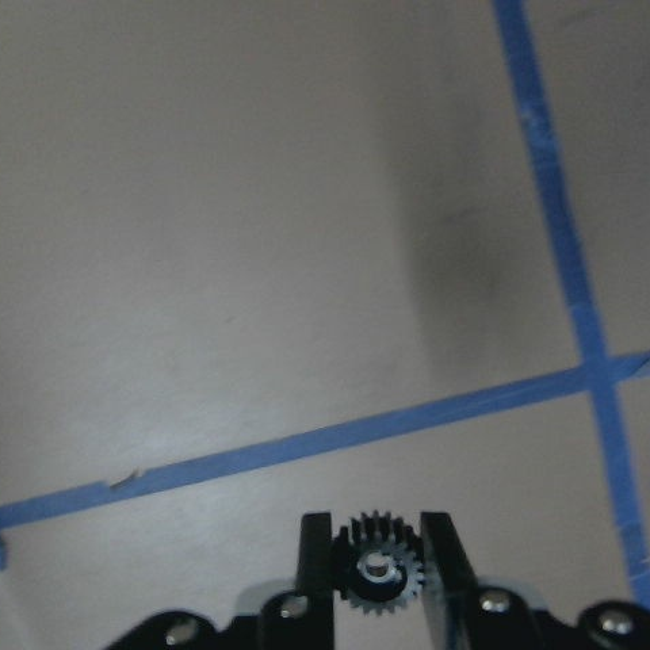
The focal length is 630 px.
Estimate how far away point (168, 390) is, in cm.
23.7
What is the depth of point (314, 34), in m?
0.207
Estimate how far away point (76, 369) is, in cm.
23.8
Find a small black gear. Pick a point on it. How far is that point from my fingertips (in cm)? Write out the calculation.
Where the fingertips would meet: at (375, 551), depth ≈ 16.0 cm
Small black gear: at (375, 551), depth ≈ 14.1 cm
Forward = object depth − fingertip depth = 14.1 − 16.0 = -1.9 cm
Right of the fingertips ≈ -0.1 cm
Down from the fingertips ≈ -0.7 cm
Straight-line distance = √(forward² + right² + down²) = √((-1.9)² + (-0.1)² + (-0.7)²) = 2.0 cm
